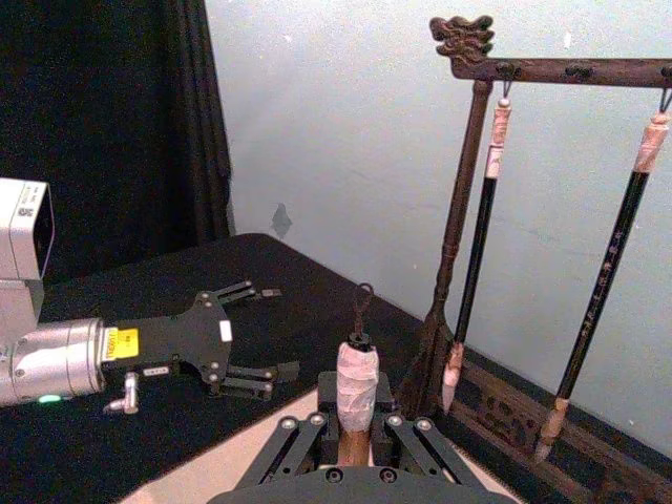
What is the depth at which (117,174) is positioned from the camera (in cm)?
81.1

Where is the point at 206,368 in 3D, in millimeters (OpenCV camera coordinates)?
(-97, 88, 314)

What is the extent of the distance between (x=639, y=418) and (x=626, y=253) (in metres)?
0.171

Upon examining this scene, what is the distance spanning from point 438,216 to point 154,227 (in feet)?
2.087

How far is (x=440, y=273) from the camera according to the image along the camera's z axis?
0.338 m

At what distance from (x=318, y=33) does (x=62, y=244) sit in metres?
0.609

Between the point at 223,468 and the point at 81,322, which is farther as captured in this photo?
the point at 223,468

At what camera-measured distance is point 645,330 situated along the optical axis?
0.382 m

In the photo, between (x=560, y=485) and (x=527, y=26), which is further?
(x=527, y=26)

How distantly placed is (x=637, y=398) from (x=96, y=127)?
2.981ft

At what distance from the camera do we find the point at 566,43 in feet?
1.201

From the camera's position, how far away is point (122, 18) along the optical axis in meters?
0.744

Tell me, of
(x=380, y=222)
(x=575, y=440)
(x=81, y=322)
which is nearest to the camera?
(x=575, y=440)

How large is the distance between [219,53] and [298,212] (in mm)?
363

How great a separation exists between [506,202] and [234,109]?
0.595 metres

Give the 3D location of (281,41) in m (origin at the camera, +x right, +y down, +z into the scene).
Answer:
(-0.084, -0.341, 0.664)

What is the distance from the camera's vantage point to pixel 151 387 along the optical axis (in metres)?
0.463

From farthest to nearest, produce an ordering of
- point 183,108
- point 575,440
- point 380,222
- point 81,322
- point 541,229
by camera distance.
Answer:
point 183,108 → point 380,222 → point 541,229 → point 81,322 → point 575,440

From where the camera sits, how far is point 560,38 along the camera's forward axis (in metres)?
0.369

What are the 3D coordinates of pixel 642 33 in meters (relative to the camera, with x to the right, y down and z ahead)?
(0.244, -0.174, 0.326)

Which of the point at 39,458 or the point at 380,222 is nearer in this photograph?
the point at 39,458

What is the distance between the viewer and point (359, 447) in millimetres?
140

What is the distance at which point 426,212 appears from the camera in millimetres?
542
